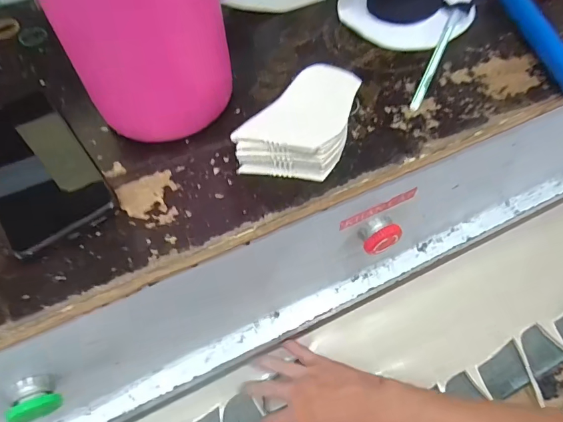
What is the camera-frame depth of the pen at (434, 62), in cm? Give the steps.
Edge pixels: (463, 2), (409, 106)
Actual span parallel to the image plane ≈ 10.7 cm
Span in the image = √((463 − 409)² + (106 − 2)²) = 117 px
Focal length ≈ 410 px
Distance from the camera = focal length × actual span / span in the image = 410 × 10.7 / 117 = 37.5 cm
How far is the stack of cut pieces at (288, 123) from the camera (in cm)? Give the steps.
Edge pixels: (230, 134), (346, 134)
Actual span parallel to the image plane ≈ 9.2 cm
Span in the image = 346 − 230 = 116 px
Distance from the camera = focal length × actual span / span in the image = 410 × 9.2 / 116 = 32.5 cm
